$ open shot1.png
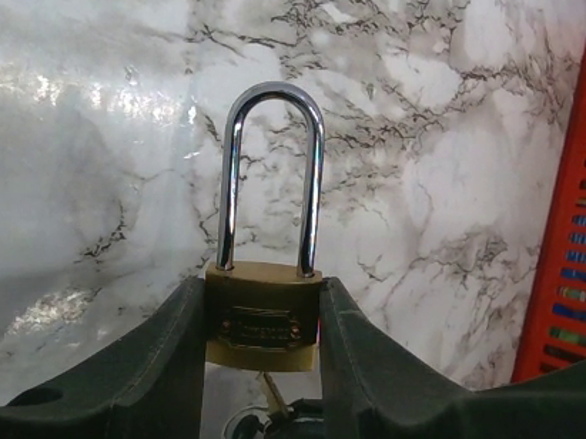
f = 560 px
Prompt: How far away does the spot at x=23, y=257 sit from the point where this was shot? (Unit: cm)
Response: 14.5 cm

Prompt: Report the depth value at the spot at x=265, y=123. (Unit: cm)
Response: 20.2 cm

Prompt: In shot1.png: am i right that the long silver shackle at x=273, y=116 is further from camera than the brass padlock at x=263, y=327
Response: yes

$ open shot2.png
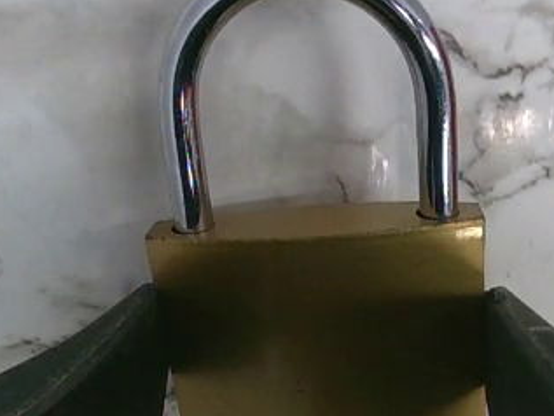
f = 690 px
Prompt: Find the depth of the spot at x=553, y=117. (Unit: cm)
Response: 16.8 cm

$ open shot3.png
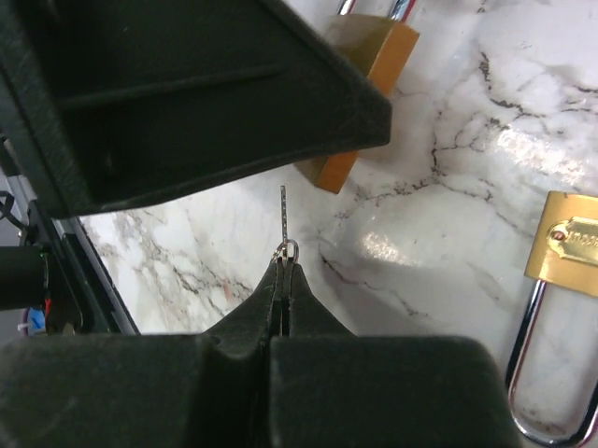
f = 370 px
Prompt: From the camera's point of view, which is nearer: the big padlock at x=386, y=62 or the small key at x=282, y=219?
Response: the big padlock

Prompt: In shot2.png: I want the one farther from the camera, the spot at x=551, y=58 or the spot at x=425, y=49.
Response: the spot at x=551, y=58

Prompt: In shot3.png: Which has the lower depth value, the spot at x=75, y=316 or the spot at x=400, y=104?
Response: the spot at x=400, y=104

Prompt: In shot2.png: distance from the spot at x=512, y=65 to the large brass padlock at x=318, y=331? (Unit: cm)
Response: 8.0 cm

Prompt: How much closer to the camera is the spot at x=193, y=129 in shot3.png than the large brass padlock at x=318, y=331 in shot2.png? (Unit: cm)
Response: 4.8 cm

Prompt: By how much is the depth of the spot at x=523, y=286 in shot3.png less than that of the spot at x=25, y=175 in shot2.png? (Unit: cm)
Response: 2.6 cm

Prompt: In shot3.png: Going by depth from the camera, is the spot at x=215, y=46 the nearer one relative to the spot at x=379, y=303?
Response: yes

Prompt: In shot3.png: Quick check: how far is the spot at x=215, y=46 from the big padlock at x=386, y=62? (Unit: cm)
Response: 4.6 cm

